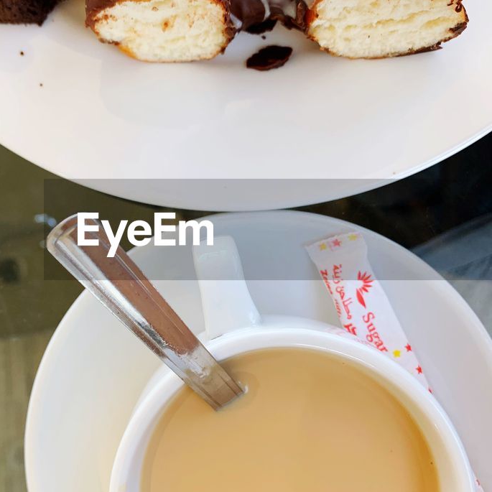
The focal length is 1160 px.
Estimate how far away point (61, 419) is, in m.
0.29
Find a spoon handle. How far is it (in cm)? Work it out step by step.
Position in the image: (143, 310)
Edges: (58, 225), (231, 400)
Apparent span = sqrt((231 - 58)^2 + (400 - 225)^2) = 246 px
Real span ≈ 5.5 cm
Depth = focal length * real span / apparent span = 1160 * 5.5 / 246 = 25.9 cm
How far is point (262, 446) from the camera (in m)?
0.28
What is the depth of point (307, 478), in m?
0.28
